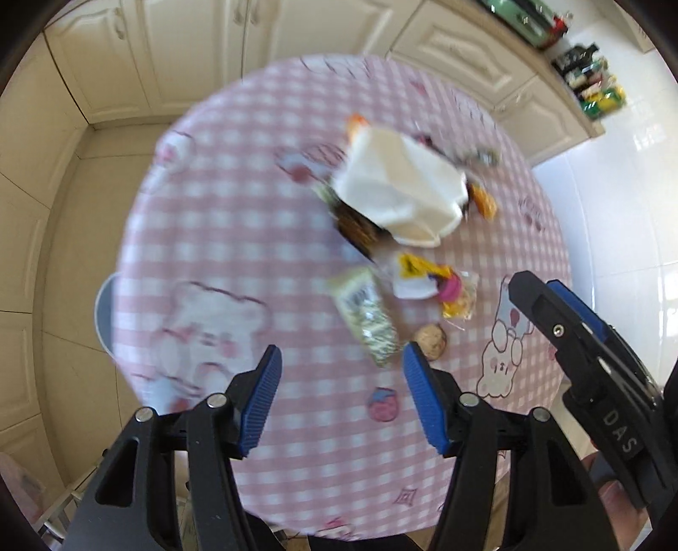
The pink checked cloth at (220,237) is at a depth of 16.7 centimeters.
Seen from the camera, the dark wrapper at (360,229) lies at a depth of 18.3 centimeters.
Measured from the camera, the brown ball at (430,341) is 20.2 centimeters away.
The distance between the lens and the green-white packet at (367,322) is 19.3 centimeters.
Given pixel (393,120) and the crumpled white paper at (403,191), the farther one from the lens is pixel (393,120).
In camera coordinates, pixel (221,301) has a depth of 16.3 centimeters.
